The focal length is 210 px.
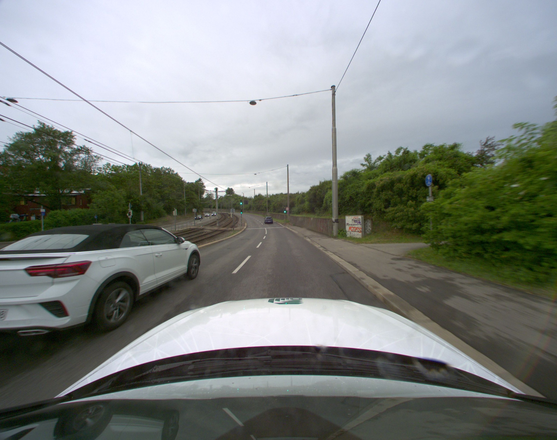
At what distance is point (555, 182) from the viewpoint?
4527 mm

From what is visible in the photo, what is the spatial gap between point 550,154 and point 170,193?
59280 millimetres

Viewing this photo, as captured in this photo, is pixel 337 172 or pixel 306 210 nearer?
pixel 337 172

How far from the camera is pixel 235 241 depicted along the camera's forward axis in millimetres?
15870

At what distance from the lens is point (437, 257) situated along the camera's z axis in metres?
6.30

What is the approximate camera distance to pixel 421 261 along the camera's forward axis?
19.7 ft

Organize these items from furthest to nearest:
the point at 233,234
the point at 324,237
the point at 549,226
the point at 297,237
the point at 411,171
the point at 233,234 > the point at 297,237 > the point at 324,237 > the point at 411,171 > the point at 549,226

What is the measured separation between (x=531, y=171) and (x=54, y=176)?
5272 cm

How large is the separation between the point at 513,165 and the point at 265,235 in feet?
58.6

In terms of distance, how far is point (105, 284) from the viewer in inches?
111

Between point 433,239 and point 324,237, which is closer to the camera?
point 433,239

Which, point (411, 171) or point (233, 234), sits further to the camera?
point (233, 234)

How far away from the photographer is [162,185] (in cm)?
5086

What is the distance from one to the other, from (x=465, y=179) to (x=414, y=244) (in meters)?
4.62

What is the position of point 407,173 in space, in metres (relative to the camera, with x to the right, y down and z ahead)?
(7.08, -2.53, 11.79)

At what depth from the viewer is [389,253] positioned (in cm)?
762

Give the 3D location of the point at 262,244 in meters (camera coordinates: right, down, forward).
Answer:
(-1.26, 1.61, 13.00)

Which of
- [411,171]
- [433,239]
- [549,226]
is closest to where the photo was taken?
[549,226]

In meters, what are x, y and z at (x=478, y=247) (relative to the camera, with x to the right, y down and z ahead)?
(5.35, 0.78, 5.69)

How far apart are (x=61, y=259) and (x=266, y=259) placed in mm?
6086

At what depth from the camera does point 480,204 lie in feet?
16.8

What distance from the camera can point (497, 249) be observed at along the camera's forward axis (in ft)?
16.5

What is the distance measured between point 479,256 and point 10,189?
53.7m
